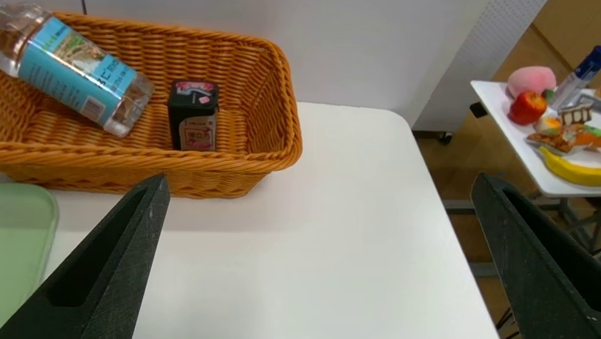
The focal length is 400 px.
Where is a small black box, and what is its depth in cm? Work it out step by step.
Location: (193, 114)
Endpoints: (169, 116), (216, 116)
Apparent span = 216 − 169 = 47 px
Real span ≈ 4.1 cm
Depth = focal length × real span ÷ apparent span = 400 × 4.1 ÷ 47 = 34.9 cm
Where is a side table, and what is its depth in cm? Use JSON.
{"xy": [539, 181], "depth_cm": 95.9}
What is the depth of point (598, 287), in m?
0.085
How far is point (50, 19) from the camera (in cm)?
36.3
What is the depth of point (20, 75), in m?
0.369
